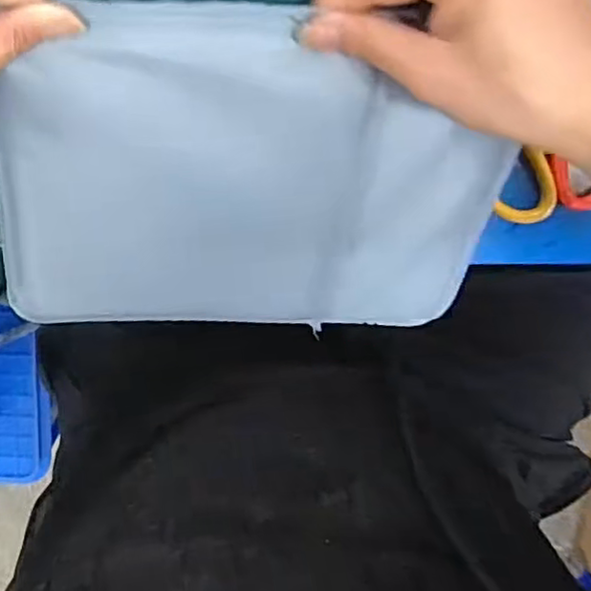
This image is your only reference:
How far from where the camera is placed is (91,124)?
0.324 metres

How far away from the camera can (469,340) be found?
1.814 feet

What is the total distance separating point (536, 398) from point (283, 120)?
34.4 cm

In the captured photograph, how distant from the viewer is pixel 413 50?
27.2 cm

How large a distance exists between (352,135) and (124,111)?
13.3 cm

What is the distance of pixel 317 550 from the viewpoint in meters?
0.287

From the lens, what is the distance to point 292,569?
10.61 inches

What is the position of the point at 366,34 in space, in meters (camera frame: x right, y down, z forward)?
(0.031, -0.123, 0.278)

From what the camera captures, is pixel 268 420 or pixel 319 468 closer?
pixel 319 468

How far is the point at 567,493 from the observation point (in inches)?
22.50

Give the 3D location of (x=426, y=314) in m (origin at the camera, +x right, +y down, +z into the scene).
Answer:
(0.081, 0.006, 0.449)

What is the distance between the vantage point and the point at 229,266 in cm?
41.5

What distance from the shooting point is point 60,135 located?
0.316 metres

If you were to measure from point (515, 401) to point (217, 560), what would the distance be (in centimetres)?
36.5

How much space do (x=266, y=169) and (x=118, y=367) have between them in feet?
0.671

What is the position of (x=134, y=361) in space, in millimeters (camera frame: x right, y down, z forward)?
(-125, 46, 458)

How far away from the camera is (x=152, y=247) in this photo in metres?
0.394

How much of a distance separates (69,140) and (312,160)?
146 mm

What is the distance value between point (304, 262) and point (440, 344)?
172mm
